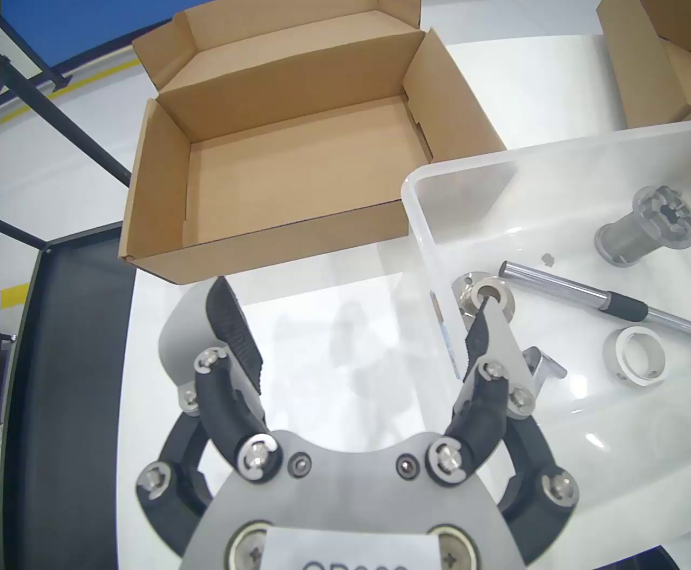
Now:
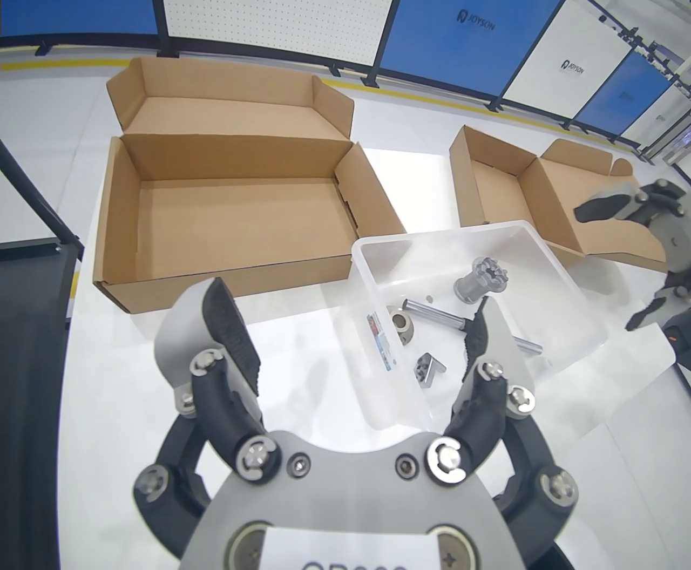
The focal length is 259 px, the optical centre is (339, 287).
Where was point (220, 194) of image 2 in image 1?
[265, 143]
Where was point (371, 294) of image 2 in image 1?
[426, 260]
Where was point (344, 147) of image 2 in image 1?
[412, 42]
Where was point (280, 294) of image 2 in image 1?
[325, 259]
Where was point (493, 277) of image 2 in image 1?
[673, 221]
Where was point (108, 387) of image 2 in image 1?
[161, 355]
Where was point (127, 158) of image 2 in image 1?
[168, 121]
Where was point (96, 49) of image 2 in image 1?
hidden
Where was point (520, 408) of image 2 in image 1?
on the gripper
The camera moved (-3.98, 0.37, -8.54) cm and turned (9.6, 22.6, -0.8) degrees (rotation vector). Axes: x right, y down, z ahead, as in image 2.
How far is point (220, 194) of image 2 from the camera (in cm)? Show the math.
Match in image 1: (265, 143)
Lens distortion: small
Corrected for the turn = (265, 143) rotated by (-9.6, -22.6, 0.8) degrees = (148, 170)
Disparity in x = 148 - 220 = -72 px
Pixels from centre = 148 - 339 = -191 px
Depth = (focal length * move right - pixels from centre * move ahead) / disparity = (259 * (-3.98) - (-191) * (-8.54)) / (-72) = (-1030.82 - 1631.14) / (-72) = -2661.96 / (-72) = 37.0 cm
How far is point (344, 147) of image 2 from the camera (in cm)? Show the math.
Match in image 1: (412, 42)
Lens distortion: too large to triangulate
Estimated depth ~ 40.4 cm
